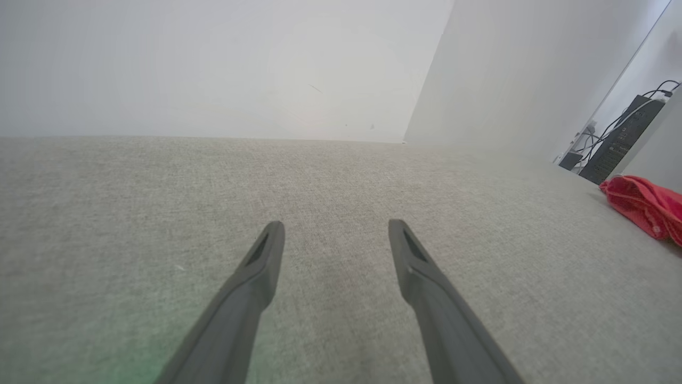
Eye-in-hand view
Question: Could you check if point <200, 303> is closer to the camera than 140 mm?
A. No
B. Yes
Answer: B.

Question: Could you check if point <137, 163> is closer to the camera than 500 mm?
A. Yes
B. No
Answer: A.

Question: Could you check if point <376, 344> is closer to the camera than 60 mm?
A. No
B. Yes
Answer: A.

